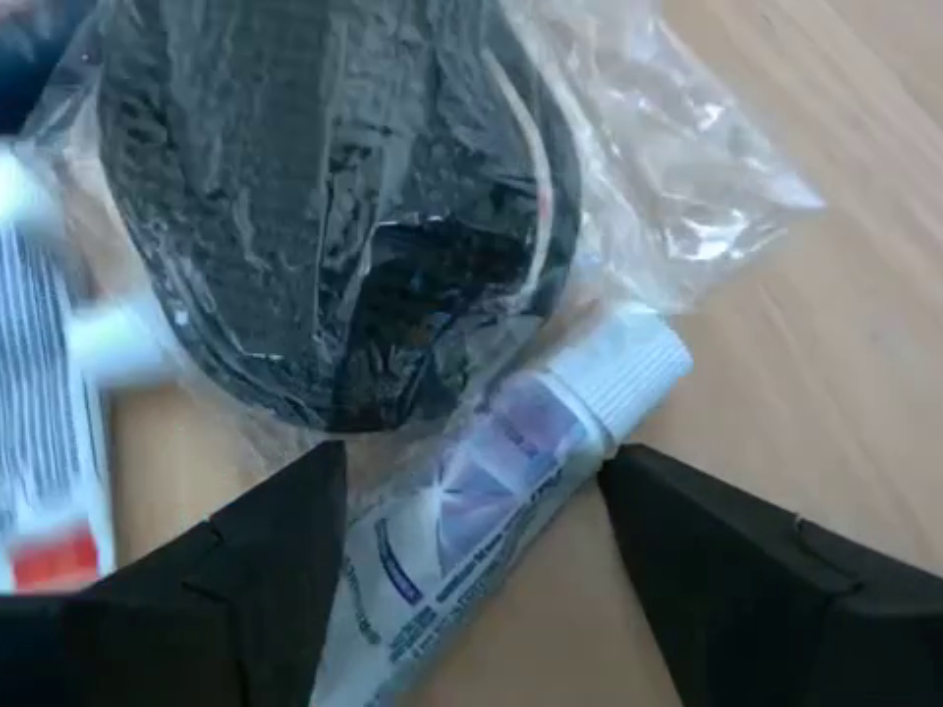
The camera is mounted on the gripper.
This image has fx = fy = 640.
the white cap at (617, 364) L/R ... right
